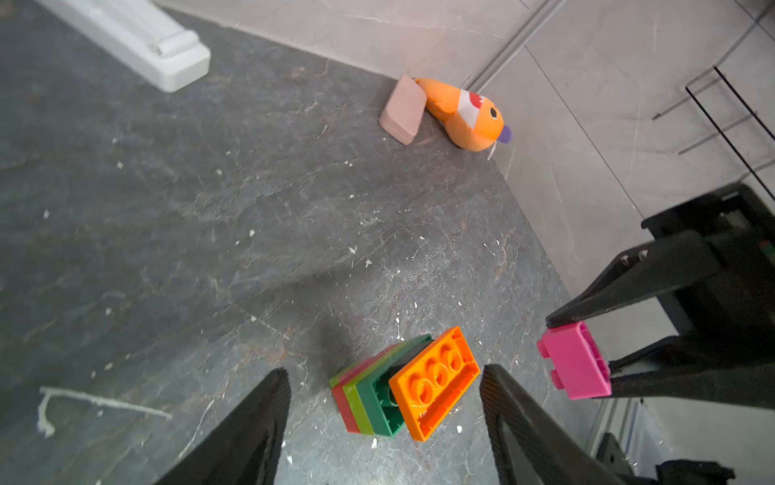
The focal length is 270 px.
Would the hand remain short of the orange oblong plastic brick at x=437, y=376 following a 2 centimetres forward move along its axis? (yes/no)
yes
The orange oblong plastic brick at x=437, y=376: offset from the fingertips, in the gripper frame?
right: 3.1 centimetres, down: 6.3 centimetres and forward: 5.0 centimetres
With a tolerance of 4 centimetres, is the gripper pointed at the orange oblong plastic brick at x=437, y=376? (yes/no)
no
